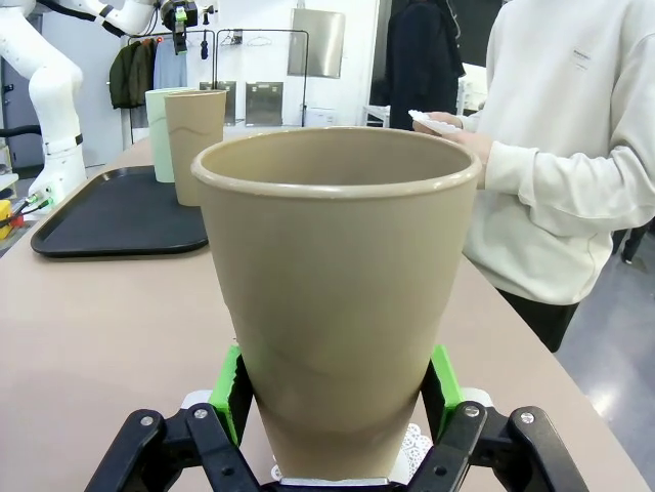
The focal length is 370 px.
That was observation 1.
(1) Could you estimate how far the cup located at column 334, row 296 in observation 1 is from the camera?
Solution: 3.0 inches
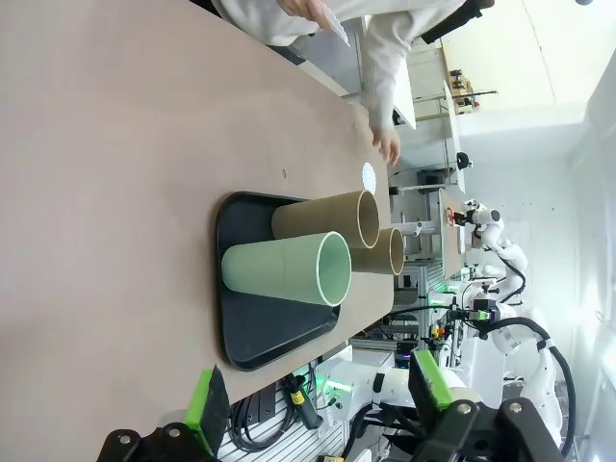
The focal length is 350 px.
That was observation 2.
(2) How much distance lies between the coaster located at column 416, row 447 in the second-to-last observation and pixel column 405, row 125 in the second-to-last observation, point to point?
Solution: 87.8 inches
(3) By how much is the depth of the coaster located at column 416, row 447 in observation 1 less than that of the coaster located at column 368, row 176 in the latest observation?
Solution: 29.5 inches
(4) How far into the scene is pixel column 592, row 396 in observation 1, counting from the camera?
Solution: 50.7 inches
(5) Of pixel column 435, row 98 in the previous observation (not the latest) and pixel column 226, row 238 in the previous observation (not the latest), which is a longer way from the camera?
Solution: pixel column 435, row 98 in the previous observation (not the latest)
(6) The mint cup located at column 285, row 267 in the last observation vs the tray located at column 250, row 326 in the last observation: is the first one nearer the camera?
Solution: yes
